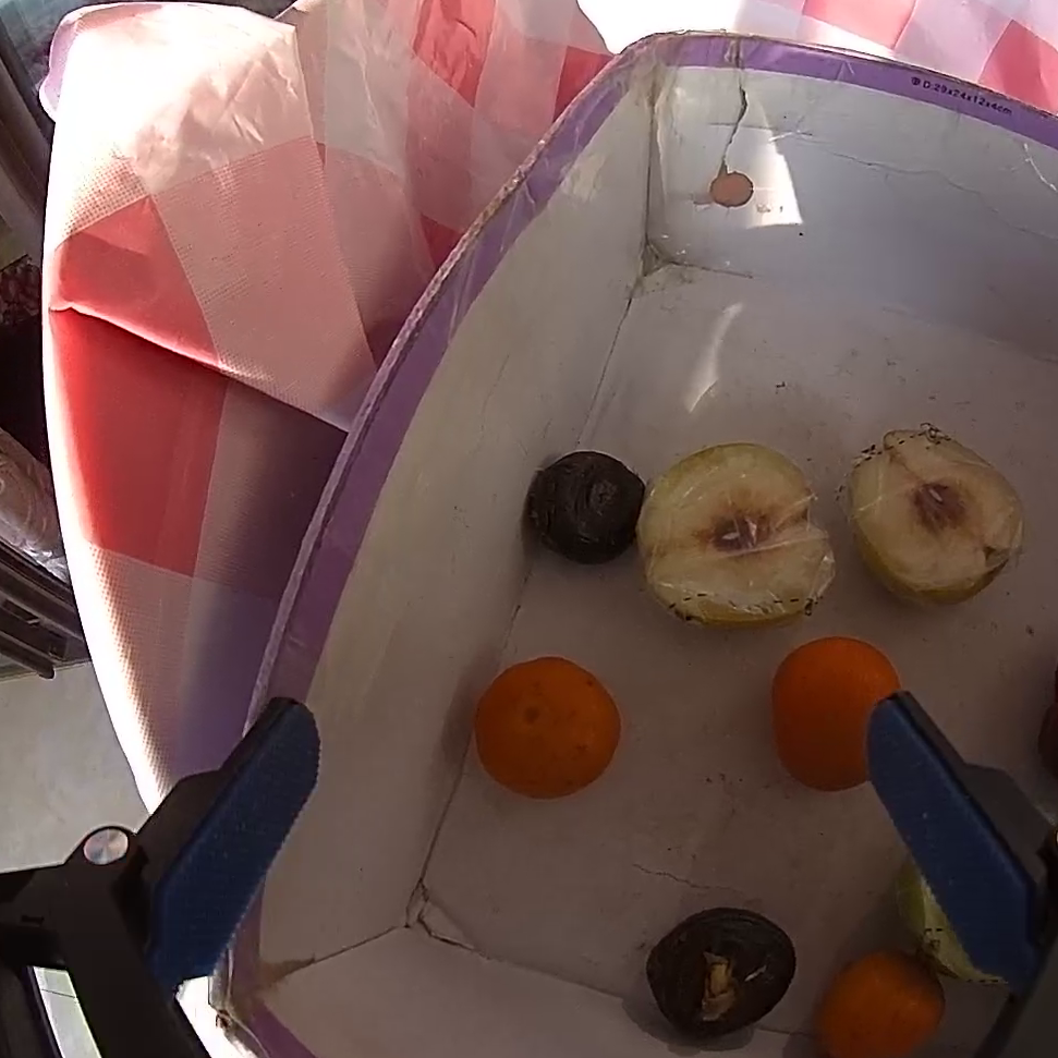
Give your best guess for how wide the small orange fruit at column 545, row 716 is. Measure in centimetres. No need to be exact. 4 centimetres
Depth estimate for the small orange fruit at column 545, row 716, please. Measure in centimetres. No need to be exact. 18 centimetres, roughly.
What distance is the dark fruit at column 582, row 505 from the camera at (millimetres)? It's about 217 millimetres away.
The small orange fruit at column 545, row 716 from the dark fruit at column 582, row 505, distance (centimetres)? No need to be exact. approx 7 centimetres
